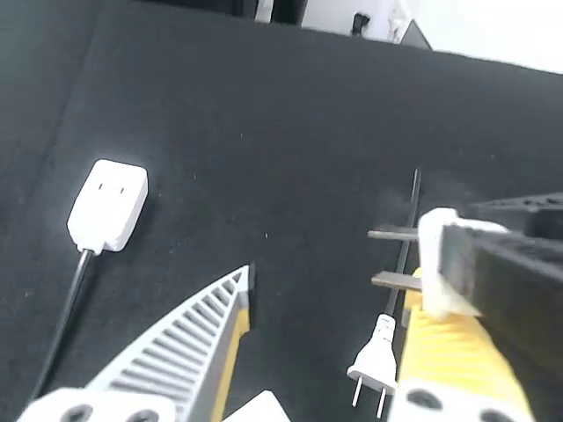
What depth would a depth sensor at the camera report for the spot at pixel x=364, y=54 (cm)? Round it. 44 cm
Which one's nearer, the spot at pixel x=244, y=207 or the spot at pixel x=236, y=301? the spot at pixel x=236, y=301
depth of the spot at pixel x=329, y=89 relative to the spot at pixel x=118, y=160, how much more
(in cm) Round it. 11 cm
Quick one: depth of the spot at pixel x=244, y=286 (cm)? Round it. 12 cm
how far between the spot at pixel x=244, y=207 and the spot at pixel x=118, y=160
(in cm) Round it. 9 cm
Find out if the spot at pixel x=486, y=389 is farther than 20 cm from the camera no
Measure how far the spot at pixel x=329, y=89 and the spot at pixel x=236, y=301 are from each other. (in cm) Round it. 31 cm
